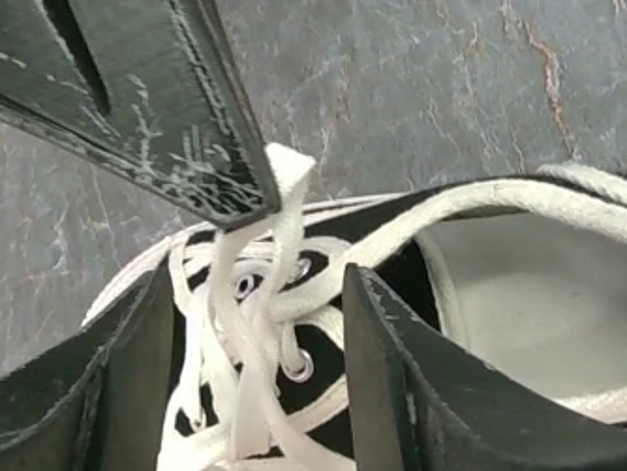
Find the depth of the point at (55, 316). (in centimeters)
34.5
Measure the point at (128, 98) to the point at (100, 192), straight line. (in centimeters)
22.1
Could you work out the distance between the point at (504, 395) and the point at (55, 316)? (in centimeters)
29.5
